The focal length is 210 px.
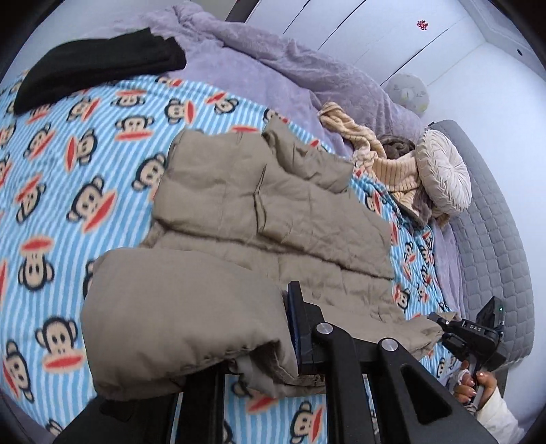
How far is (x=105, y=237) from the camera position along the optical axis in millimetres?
215

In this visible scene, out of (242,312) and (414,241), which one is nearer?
(242,312)

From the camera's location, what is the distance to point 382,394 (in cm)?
4.9

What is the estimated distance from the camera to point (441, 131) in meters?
1.049

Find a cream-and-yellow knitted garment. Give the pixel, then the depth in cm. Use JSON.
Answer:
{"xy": [386, 161], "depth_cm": 64.8}

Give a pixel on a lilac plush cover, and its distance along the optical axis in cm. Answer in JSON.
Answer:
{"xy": [290, 68], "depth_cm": 68.4}

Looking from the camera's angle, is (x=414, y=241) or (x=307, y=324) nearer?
(x=307, y=324)

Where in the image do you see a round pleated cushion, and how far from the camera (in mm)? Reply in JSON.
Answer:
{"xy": [444, 178], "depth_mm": 574}

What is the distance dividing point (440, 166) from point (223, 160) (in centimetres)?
75.1

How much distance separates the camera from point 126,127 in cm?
27.0

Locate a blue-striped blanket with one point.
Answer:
[68, 191]

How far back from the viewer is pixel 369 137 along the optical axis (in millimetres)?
651

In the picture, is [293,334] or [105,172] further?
[105,172]

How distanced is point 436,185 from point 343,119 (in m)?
0.424

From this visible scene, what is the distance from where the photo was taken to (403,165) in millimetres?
640

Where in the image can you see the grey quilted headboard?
[495,246]

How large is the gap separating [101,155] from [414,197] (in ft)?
2.990

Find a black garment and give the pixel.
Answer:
[96, 68]

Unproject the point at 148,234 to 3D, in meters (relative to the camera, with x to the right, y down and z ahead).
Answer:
(-0.164, 0.001, 0.239)

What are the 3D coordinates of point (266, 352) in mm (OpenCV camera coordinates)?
(-3, 44, 69)

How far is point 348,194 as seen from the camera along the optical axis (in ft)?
1.622

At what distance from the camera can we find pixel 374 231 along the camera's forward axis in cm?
47.7

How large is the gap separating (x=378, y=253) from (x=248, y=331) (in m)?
0.472
